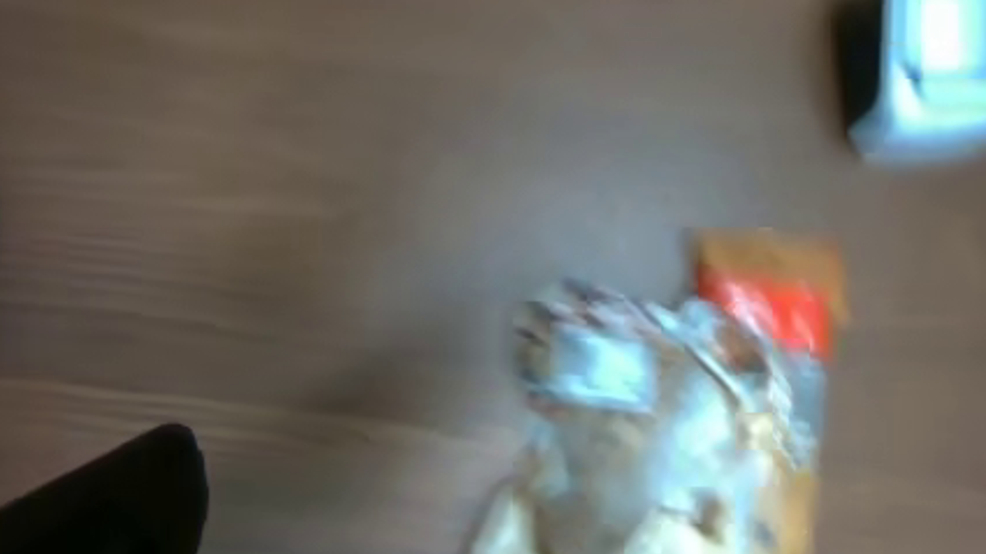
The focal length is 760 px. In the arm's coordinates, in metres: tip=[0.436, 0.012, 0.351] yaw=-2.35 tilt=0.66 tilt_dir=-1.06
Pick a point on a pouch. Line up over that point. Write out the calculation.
Pouch: at (634, 455)
Where the gripper would land: (455, 360)
Error right in the image ≈ 0.106 m
Error up in the image ≈ -0.054 m
Image right, in the arm's axes = (cos(yaw), sin(yaw)) = (cos(-2.35), sin(-2.35)) = (-0.703, -0.711)
Image up, in the arm's axes = (-sin(yaw), cos(yaw)) = (0.711, -0.703)
Move = error right × image right + error up × image up = 0.106 × (-0.703, -0.711) + (-0.054) × (0.711, -0.703) = (-0.113, -0.037) m
New position = tip + move = (0.436, 0.012) + (-0.113, -0.037) = (0.323, -0.025) m
Distance to move = √((-0.113)² + (-0.037)²) = 0.119 m
Lined up to begin with (within 0.02 m)? 0.119 ≥ 0.02, so no
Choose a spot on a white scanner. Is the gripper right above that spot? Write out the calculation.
White scanner: at (947, 38)
Where the gripper would land: (455, 360)
Error right in the image ≈ 0.280 m
Error up in the image ≈ 0.195 m
Image right, in the arm's axes = (cos(yaw), sin(yaw)) = (cos(-2.35), sin(-2.35)) = (-0.703, -0.711)
Image up, in the arm's axes = (-sin(yaw), cos(yaw)) = (0.711, -0.703)
Move = error right × image right + error up × image up = 0.280 × (-0.703, -0.711) + 0.195 × (0.711, -0.703) = (-0.058, -0.336) m
New position = tip + move = (0.436, 0.012) + (-0.058, -0.336) = (0.378, -0.324) m
Distance to move = √((-0.058)² + (-0.336)²) = 0.341 m
Lined up (within 0.02 m)? 0.341 ≥ 0.02, so no
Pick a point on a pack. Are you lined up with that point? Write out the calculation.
Pack: at (776, 283)
Where the gripper would land: (455, 360)
Error right in the image ≈ 0.191 m
Error up in the image ≈ 0.048 m
Image right, in the arm's axes = (cos(yaw), sin(yaw)) = (cos(-2.35), sin(-2.35)) = (-0.703, -0.711)
Image up, in the arm's axes = (-sin(yaw), cos(yaw)) = (0.711, -0.703)
Move = error right × image right + error up × image up = 0.191 × (-0.703, -0.711) + 0.048 × (0.711, -0.703) = (-0.100, -0.170) m
New position = tip + move = (0.436, 0.012) + (-0.100, -0.170) = (0.336, -0.158) m
Distance to move = √((-0.100)² + (-0.170)²) = 0.197 m
Lined up (within 0.02 m)? 0.197 ≥ 0.02, so no
